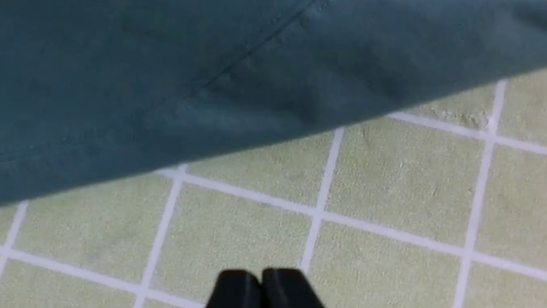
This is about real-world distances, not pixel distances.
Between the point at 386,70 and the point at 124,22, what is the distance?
87 mm

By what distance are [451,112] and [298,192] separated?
5.7cm

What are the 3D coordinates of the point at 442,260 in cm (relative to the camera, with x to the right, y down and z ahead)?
(5.3, 3.3, 23.2)

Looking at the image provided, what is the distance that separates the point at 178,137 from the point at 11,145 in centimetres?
5.4

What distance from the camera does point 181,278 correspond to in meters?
0.233

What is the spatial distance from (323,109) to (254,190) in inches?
1.37

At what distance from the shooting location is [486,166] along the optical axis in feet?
0.785

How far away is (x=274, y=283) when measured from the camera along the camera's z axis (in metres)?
0.108

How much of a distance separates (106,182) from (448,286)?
0.114 m

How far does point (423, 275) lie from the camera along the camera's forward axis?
23.1 centimetres

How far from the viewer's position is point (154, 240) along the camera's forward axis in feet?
0.775

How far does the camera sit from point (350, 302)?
0.753 feet

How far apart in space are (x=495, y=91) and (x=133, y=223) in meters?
0.127

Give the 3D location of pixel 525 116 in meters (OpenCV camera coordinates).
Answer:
(0.082, -0.012, 0.243)

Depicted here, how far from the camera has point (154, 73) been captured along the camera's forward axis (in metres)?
0.237

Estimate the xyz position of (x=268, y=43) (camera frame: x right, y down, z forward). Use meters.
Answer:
(-0.002, -0.035, 0.229)

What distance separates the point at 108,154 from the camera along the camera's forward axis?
9.37 inches

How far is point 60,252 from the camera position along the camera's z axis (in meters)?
0.236
